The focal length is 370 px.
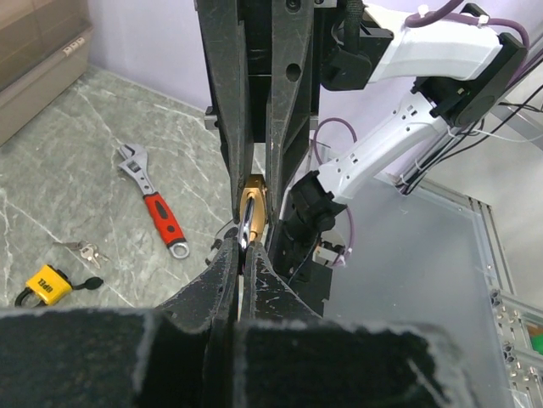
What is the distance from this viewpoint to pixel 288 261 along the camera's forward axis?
0.639m

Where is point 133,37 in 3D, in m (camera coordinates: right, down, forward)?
(-0.297, -0.357, 0.777)

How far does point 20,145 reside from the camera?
613 mm

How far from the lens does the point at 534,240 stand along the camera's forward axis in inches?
48.50

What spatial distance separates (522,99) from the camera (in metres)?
0.734

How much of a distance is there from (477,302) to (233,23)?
805 mm

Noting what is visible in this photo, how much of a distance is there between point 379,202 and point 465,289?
258 millimetres

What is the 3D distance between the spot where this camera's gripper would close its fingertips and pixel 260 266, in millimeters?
40

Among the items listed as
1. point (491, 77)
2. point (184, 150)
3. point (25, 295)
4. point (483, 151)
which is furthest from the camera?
point (483, 151)

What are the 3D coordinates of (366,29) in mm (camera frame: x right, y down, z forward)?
(83, -153, 322)

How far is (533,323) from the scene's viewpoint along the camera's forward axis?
2.634 feet

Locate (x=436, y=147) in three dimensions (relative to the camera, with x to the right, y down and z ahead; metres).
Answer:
(0.370, -0.127, 0.829)

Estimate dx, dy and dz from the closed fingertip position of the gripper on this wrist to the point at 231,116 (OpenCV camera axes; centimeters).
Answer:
(-1.2, -6.6, 4.9)

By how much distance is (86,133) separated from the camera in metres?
0.680

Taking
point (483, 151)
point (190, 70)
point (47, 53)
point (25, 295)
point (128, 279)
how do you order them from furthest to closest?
point (483, 151) > point (190, 70) > point (47, 53) > point (128, 279) > point (25, 295)

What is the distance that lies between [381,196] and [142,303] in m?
0.588

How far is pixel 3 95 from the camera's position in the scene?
53.0cm

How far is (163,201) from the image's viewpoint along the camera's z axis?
2.080 feet

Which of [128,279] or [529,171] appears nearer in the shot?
[128,279]

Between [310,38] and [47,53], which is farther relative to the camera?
[47,53]

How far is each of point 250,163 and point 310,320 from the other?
0.471 ft

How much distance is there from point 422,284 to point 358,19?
596 millimetres

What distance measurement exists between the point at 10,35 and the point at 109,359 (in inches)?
25.86

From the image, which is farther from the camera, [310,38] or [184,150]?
[184,150]

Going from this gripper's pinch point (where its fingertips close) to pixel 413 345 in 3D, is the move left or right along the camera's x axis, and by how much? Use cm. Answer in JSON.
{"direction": "right", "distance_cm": 2.3}

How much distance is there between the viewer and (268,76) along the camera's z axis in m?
0.223

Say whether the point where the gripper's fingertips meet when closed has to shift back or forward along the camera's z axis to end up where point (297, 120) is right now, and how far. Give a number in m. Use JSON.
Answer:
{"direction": "forward", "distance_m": 0.069}
